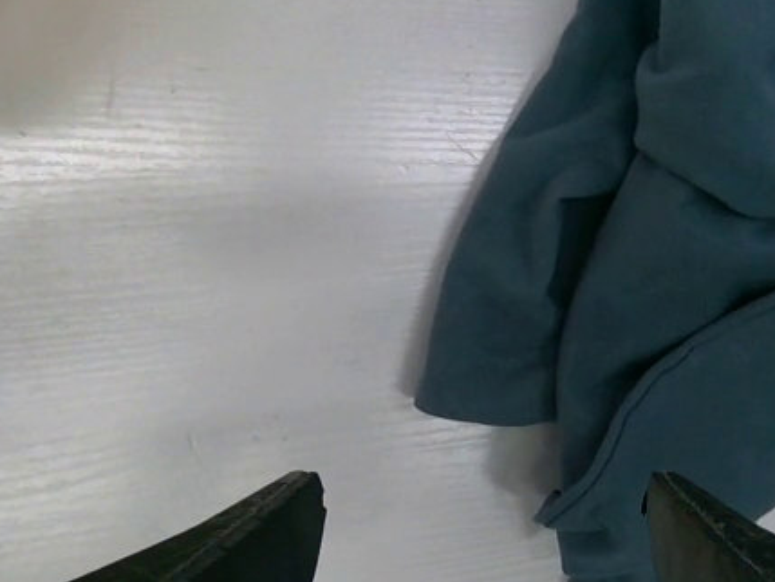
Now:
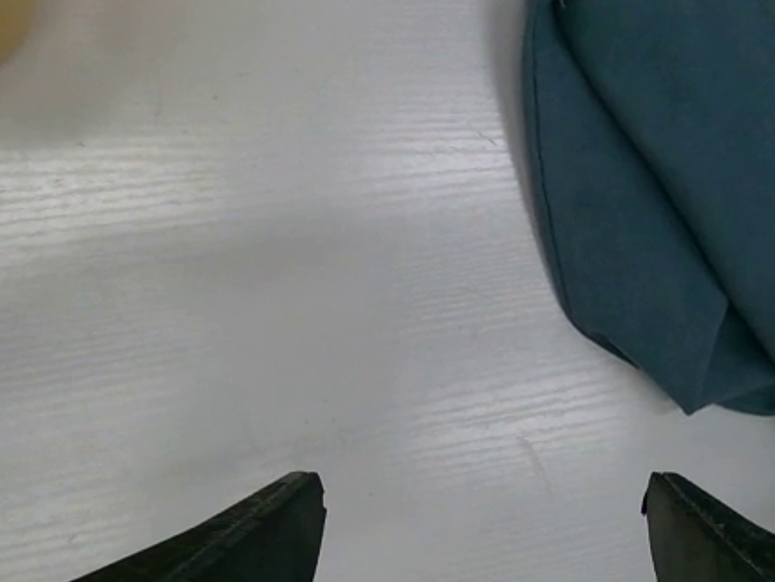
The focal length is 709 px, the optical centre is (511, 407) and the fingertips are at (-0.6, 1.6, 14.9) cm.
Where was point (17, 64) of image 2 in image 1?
out of view
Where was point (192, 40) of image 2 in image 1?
[150, 28]
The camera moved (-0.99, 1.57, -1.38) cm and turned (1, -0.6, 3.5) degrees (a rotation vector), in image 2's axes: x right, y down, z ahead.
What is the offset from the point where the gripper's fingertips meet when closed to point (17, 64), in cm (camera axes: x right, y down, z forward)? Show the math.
Match in image 1: out of view, so can't triangulate
Estimated depth ≈ 21.9 cm
Right of the camera ≈ -15.5 cm
Down from the camera ≈ -10.8 cm
From the fingertips = (right, down, depth) - fingertips = (-15.5, -10.8, 21.9) - (-0.6, 1.6, 14.9) = (-14.9, -12.4, 7.0) cm
Is that point where the fingertips would close? no
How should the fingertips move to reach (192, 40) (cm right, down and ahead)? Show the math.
Match in image 1: (150, 28)
Lens distortion: small
Without the rotation = (150, 28) rotated by (-1, 0.6, -3.5) degrees = (141, 68)
Shift in x = 141 - 192 = -51 px
Pixels from centre = 141 - 511 = -370 px
Depth = (focal length * move right - pixels from centre * move ahead) / shift = (709 * (-0.99) - (-370) * (-1.38)) / (-51) = (-701.91 - 510.6) / (-51) = -1212.51 / (-51) = 23.8 cm
Right of the camera ≈ -10.8 cm
Down from the camera ≈ -12.5 cm
From the fingertips = (right, down, depth) - fingertips = (-10.8, -12.5, 23.8) - (-0.6, 1.6, 14.9) = (-10.2, -14.1, 8.9) cm
Is that point where the fingertips would close? no
